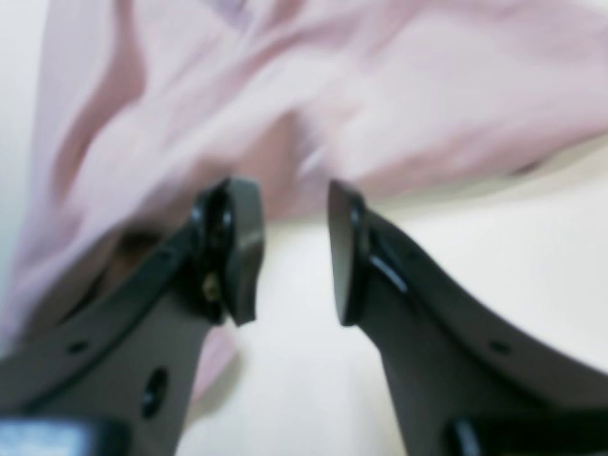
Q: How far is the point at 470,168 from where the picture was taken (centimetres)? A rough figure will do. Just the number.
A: 22
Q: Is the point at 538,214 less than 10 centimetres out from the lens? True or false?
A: false
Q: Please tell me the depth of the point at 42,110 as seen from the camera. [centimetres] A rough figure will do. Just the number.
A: 24
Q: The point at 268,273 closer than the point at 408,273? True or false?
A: false
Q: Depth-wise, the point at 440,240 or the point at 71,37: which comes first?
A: point at 440,240
